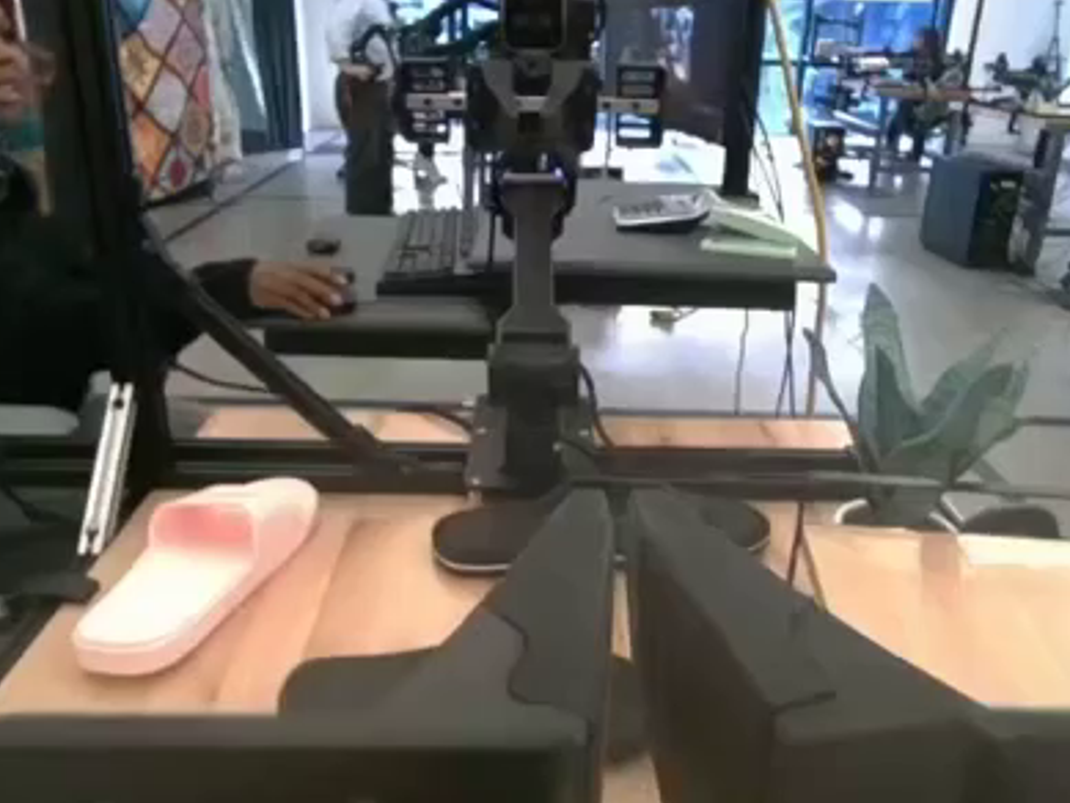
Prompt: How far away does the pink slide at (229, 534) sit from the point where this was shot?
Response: 69.5 cm.

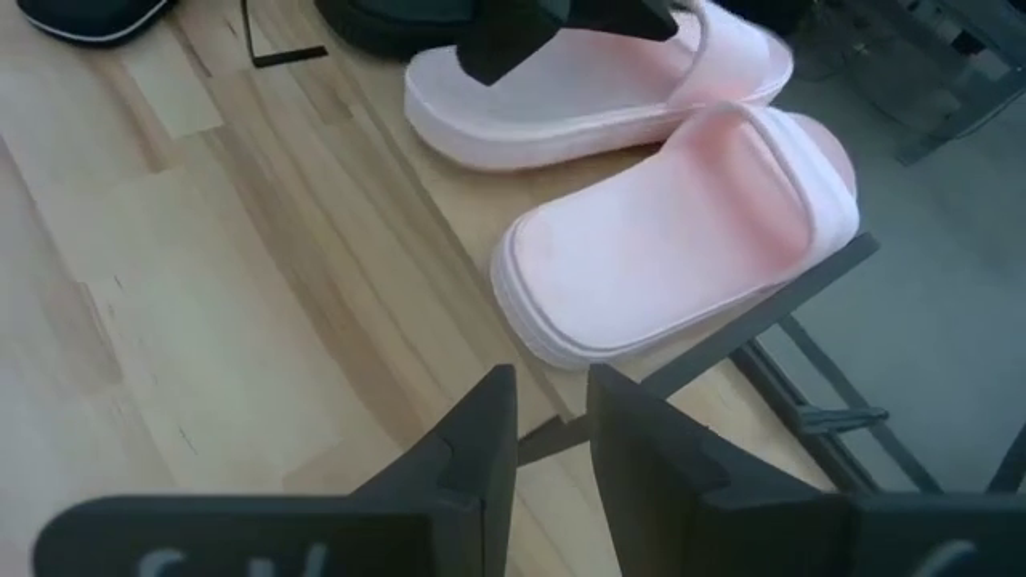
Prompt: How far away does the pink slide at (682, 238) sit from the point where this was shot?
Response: 25.5 cm.

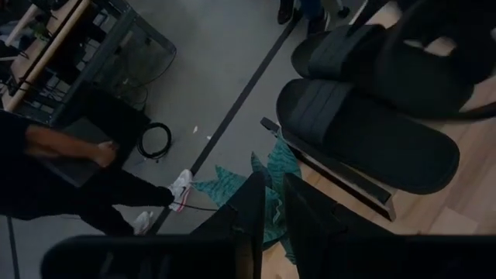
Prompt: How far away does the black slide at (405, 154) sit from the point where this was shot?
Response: 27.6 cm.

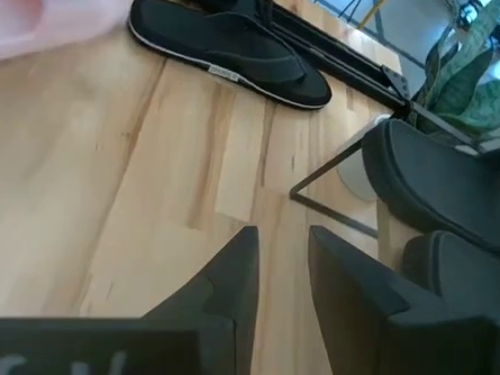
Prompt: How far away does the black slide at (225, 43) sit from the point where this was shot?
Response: 45.4 cm.

